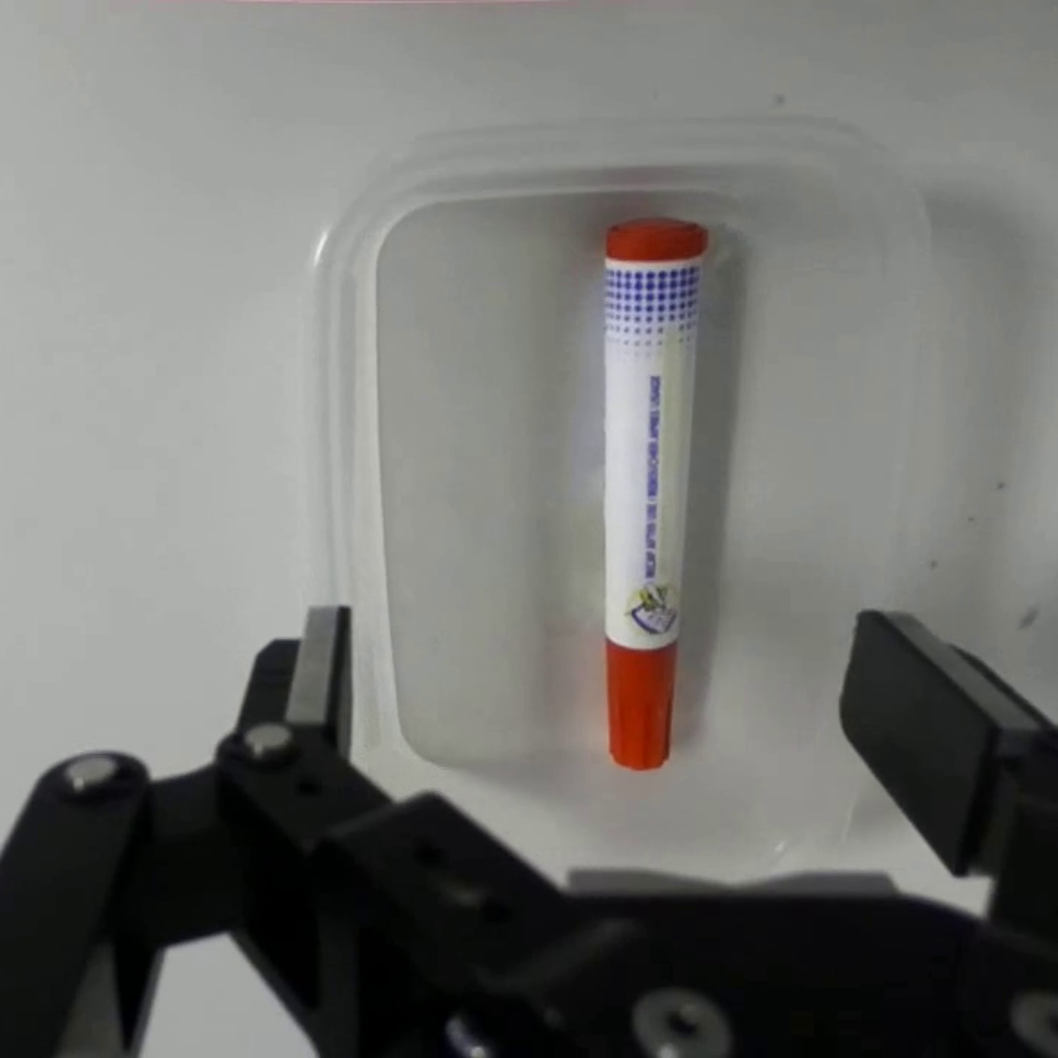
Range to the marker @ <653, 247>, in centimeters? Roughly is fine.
22 cm
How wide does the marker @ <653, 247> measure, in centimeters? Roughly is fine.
2 cm
